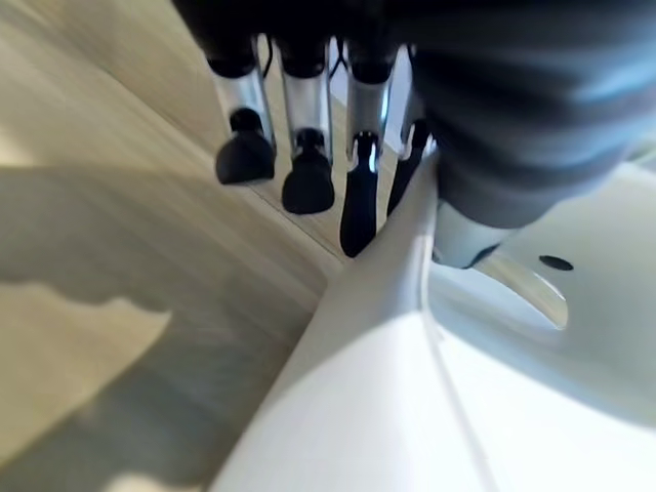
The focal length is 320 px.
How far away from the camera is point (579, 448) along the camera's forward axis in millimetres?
151

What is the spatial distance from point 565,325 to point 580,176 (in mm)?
139

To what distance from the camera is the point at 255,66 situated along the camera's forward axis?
92 millimetres

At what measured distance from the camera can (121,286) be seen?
13.6 centimetres

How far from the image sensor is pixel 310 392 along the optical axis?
0.270 ft

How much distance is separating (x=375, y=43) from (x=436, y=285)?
13.6 cm

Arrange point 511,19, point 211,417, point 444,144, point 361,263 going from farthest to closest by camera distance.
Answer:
point 211,417
point 361,263
point 444,144
point 511,19

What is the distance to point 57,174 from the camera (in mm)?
139

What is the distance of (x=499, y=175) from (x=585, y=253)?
10.4 cm

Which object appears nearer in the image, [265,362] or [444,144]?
[444,144]

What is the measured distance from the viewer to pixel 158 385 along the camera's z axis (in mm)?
129

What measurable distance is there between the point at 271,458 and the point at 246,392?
0.07 meters

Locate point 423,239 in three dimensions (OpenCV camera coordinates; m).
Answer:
(0.023, -0.007, 0.084)

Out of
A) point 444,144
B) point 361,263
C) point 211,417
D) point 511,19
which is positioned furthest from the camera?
point 211,417

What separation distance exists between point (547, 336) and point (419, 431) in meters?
0.13

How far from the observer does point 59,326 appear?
0.395ft

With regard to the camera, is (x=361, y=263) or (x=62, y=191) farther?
(x=62, y=191)

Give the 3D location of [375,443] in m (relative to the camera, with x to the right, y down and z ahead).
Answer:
(0.009, 0.040, 0.072)

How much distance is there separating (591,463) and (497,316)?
3.07 inches

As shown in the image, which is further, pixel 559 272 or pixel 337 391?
pixel 559 272

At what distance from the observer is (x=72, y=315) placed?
0.406 feet

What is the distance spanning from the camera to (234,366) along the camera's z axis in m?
0.14

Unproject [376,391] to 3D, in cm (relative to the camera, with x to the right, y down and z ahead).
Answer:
(1.0, 3.0, 7.7)
